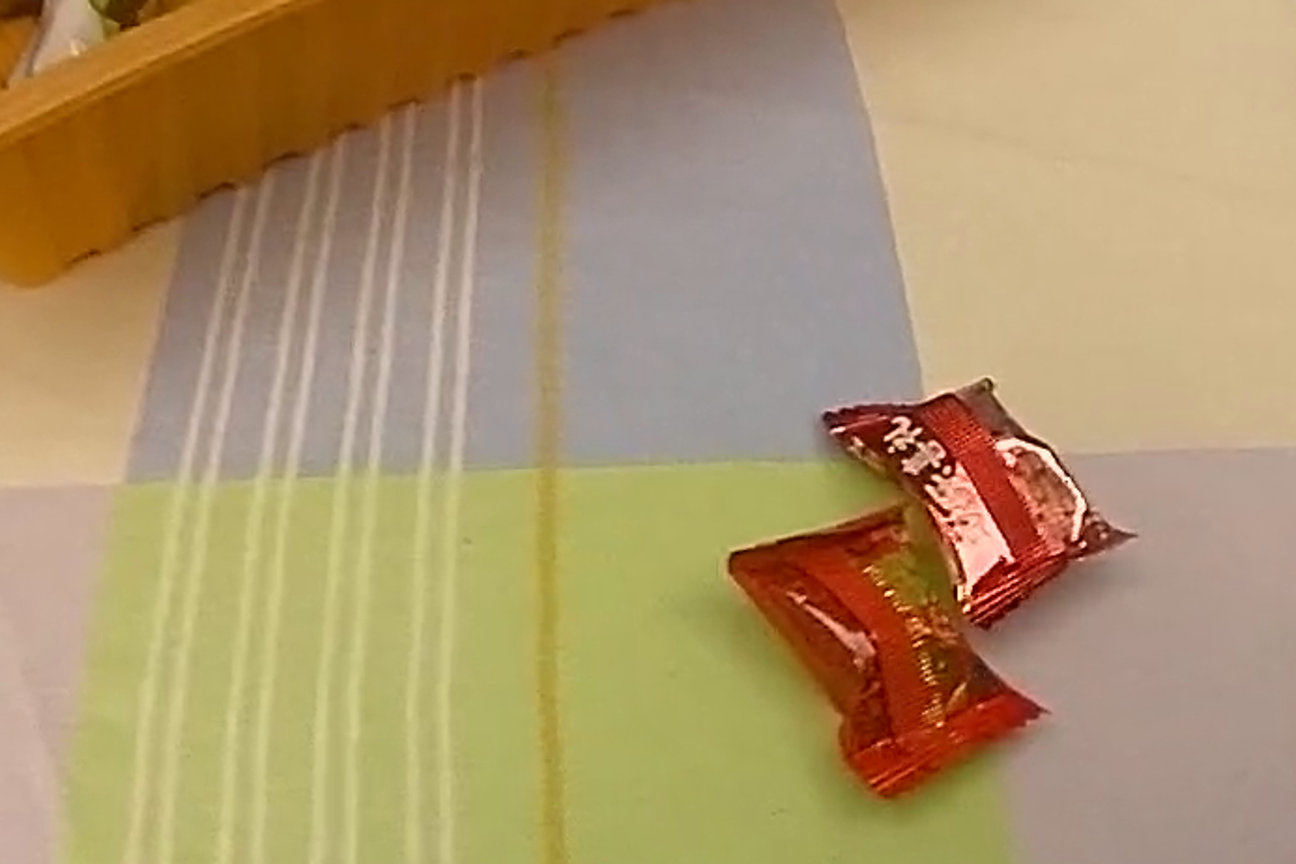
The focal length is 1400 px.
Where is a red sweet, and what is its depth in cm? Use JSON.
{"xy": [853, 599], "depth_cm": 22.1}
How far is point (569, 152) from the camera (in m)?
0.288
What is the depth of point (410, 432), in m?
0.246
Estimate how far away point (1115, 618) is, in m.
0.245
